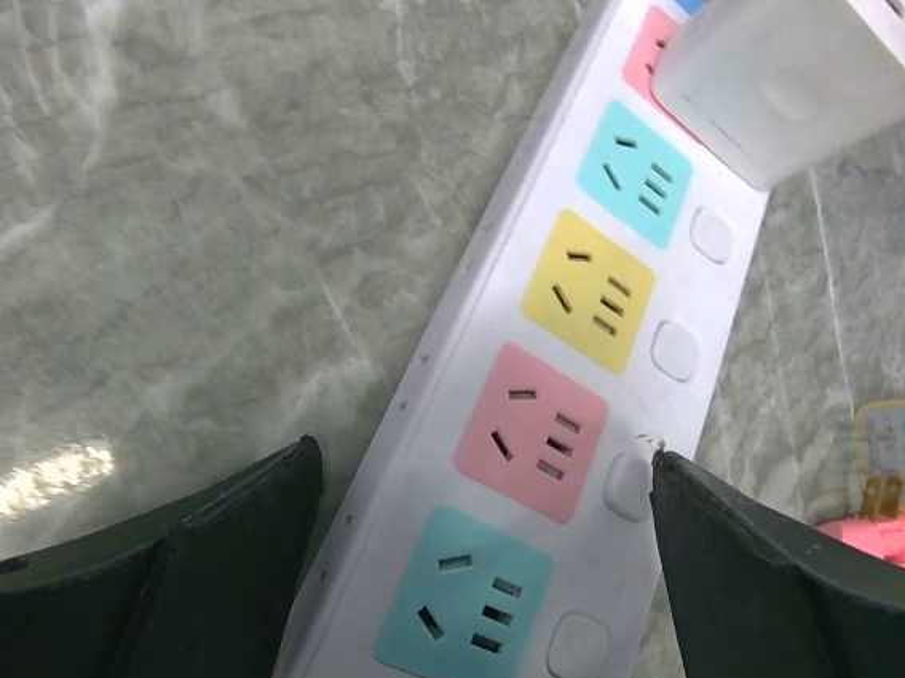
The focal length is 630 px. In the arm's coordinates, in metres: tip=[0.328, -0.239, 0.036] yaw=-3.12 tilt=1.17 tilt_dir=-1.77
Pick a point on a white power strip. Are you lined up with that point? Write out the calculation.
White power strip: at (470, 613)
Where the gripper would land, going straight down: (483, 461)
Offset right in the picture ≈ -0.004 m
Offset up in the picture ≈ -0.034 m
Picture right, in the arm's axes = (cos(yaw), sin(yaw)) = (cos(-3.12), sin(-3.12)) = (-1.000, -0.022)
Picture up, in the arm's axes = (-sin(yaw), cos(yaw)) = (0.022, -1.000)
Move = offset right * picture right + offset up * picture up = -0.004 * (-1.000, -0.022) + (-0.034) * (0.022, -1.000) = (0.003, 0.034) m
Target = tip + move = (0.328, -0.239) + (0.003, 0.034) = (0.331, -0.205) m
Distance to move = sqrt(0.003^2 + 0.034^2) = 0.034 m
Lined up (within 0.02 m)? 0.034 >= 0.02, so no
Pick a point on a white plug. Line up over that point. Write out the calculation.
White plug: at (778, 83)
Where the gripper would land, going straight down: (483, 461)
Offset right in the picture ≈ 0.068 m
Offset up in the picture ≈ 0.104 m
Picture right, in the arm's axes = (cos(yaw), sin(yaw)) = (cos(-3.12), sin(-3.12)) = (-1.000, -0.022)
Picture up, in the arm's axes = (-sin(yaw), cos(yaw)) = (0.022, -1.000)
Move = offset right * picture right + offset up * picture up = 0.068 * (-1.000, -0.022) + 0.104 * (0.022, -1.000) = (-0.066, -0.105) m
Target = tip + move = (0.328, -0.239) + (-0.066, -0.105) = (0.262, -0.344) m
Distance to move = sqrt((-0.066)^2 + (-0.105)^2) = 0.124 m
Lined up before moving (within 0.02 m)? 0.124 >= 0.02, so no
